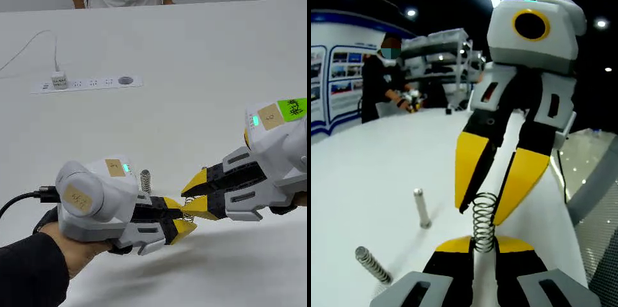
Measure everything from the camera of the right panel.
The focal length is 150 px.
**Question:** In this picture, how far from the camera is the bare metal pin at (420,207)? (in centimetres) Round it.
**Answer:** 17 centimetres.

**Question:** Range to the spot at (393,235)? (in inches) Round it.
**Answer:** 7 inches.

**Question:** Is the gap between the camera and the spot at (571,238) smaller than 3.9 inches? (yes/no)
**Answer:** No.

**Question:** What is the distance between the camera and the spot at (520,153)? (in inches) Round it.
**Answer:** 3 inches.

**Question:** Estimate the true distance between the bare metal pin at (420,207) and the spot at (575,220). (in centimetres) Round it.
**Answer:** 25 centimetres.

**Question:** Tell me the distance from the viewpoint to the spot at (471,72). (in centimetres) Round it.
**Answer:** 286 centimetres.

